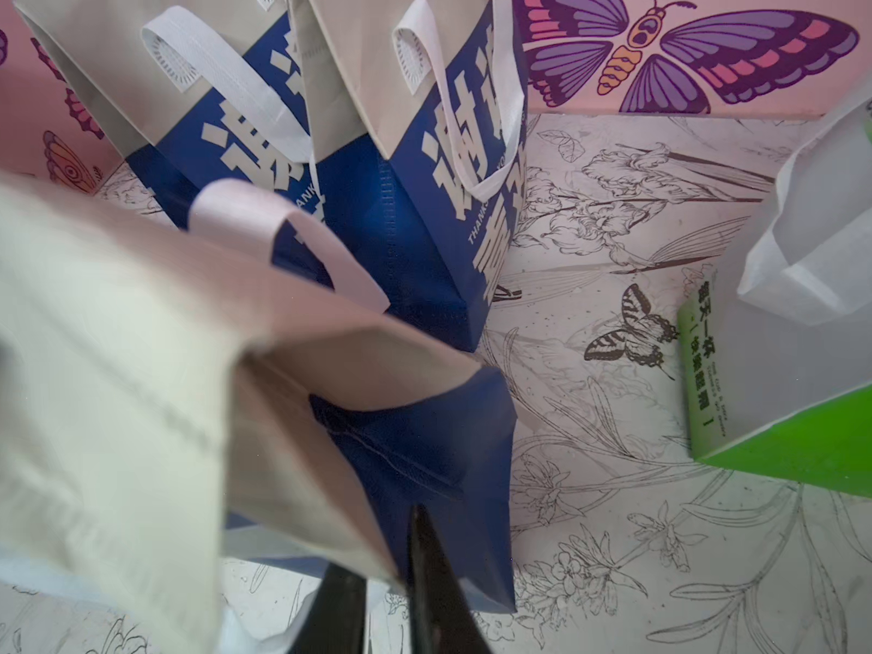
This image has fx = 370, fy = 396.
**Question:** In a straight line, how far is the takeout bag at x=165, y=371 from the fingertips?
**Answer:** 72 millimetres

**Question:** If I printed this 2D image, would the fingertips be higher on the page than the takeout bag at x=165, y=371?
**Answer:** no

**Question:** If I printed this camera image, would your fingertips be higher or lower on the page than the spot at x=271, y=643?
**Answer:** higher

